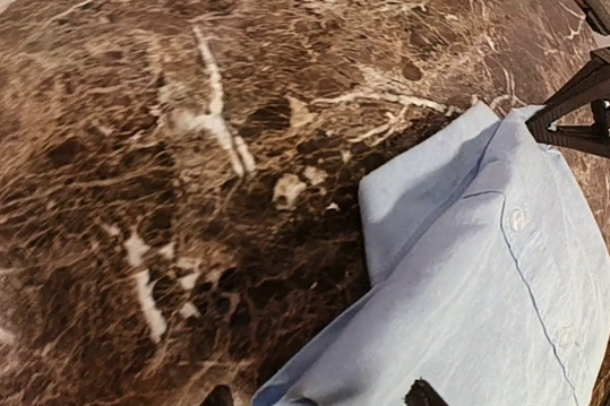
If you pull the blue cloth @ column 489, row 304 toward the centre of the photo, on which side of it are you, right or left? left
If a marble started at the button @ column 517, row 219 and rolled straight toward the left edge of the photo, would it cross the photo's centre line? yes
